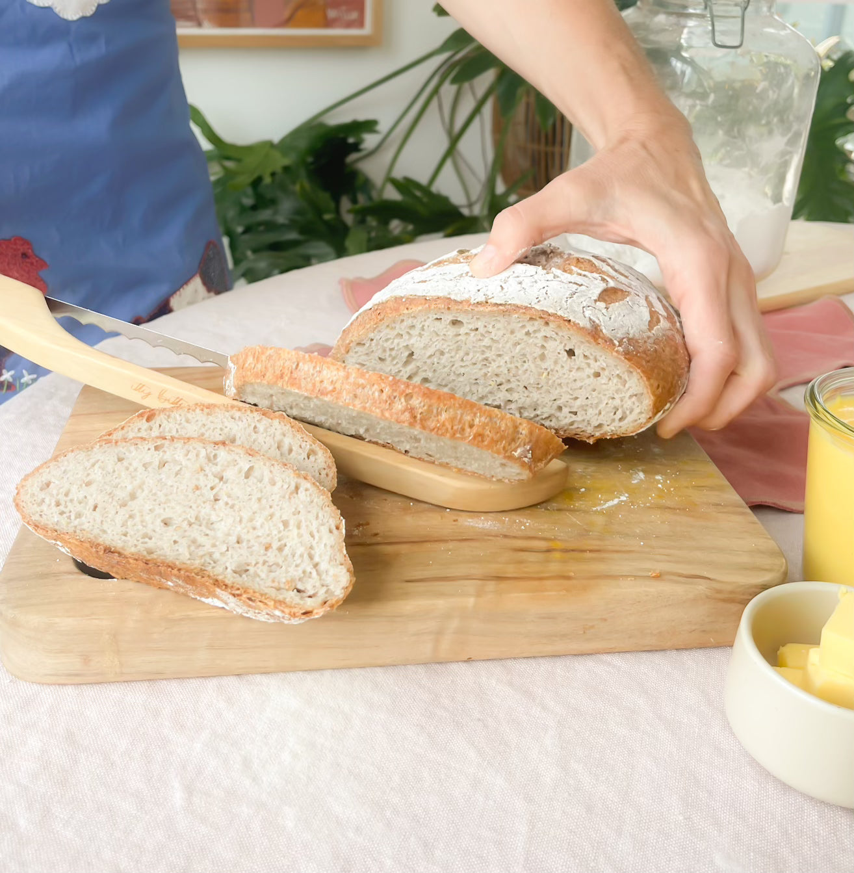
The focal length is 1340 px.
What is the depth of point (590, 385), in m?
0.706
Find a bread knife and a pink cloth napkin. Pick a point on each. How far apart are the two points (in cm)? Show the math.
Bread knife: at (135, 333), depth ≈ 74.6 cm
Pink cloth napkin: at (773, 419), depth ≈ 77.5 cm
Gap across the image ≈ 36.7 cm
Depth gap = 77.5 - 74.6 = 2.9 cm
Straight-line distance = √(gap across the image² + depth gap²) = √(36.7² + 2.9²) = 36.8 cm
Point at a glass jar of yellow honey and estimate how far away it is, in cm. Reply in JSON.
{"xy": [830, 481], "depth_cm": 59.8}
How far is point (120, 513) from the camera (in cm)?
61.6
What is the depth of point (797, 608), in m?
0.575
